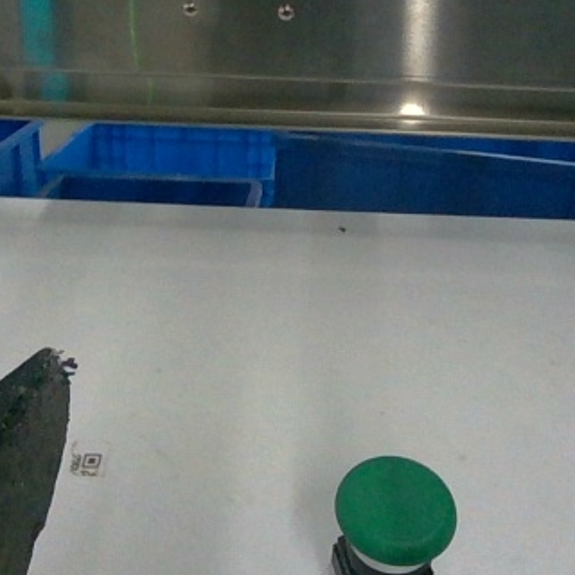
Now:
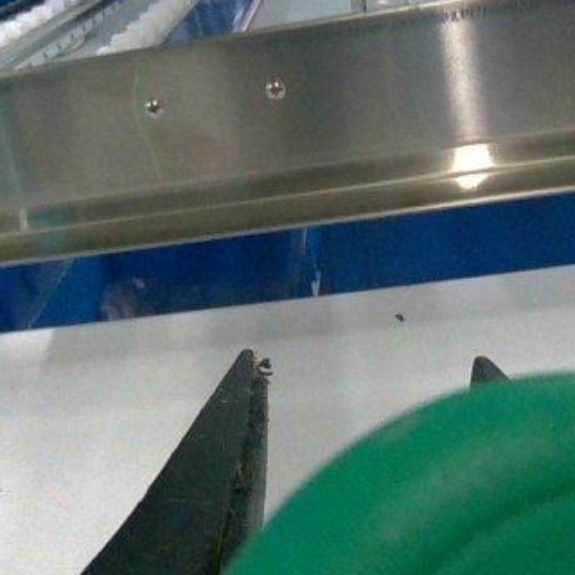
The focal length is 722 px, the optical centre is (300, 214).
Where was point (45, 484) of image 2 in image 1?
[36, 297]
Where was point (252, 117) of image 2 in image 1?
[264, 31]
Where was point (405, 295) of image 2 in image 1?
[348, 216]
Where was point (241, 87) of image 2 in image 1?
[261, 5]
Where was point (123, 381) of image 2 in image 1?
[108, 240]
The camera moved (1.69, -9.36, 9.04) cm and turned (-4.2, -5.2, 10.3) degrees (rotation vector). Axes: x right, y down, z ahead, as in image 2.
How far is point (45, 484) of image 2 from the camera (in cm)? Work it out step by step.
In image 1: (36, 297)
Lens distortion: small
Corrected for the turn = (36, 297) rotated by (4.2, 5.2, -10.3) degrees = (123, 281)
Disparity in y = 281 - 484 = -203 px
Pixels from centre = 281 - 214 = 67 px
Depth = (focal length * move down - pixels from centre * move ahead) / disparity = (722 * (-9.36) - 67 * 9.04) / (-203) = (-6757.92 - 605.68) / (-203) = -7363.6 / (-203) = 36.3 cm
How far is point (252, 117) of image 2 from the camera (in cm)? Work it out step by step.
In image 1: (264, 31)
Lens distortion: small
Corrected for the turn = (264, 31) rotated by (4.2, 5.2, -10.3) degrees = (292, -22)
Disparity in y = -22 - 117 = -139 px
Pixels from centre = -22 - 214 = -236 px
Depth = (focal length * move down - pixels from centre * move ahead) / disparity = (722 * (-9.36) - (-236) * 9.04) / (-139) = (-6757.92 - (-2133.44)) / (-139) = -4624.48 / (-139) = 33.3 cm
